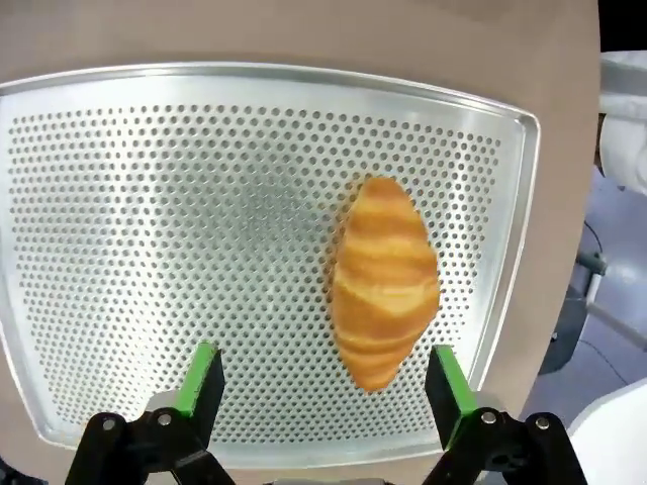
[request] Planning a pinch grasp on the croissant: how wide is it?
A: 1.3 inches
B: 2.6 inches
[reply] B: 2.6 inches
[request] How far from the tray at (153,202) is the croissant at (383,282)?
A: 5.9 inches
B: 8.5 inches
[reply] A: 5.9 inches
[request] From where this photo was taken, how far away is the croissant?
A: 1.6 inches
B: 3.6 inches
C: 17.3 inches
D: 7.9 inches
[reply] D: 7.9 inches
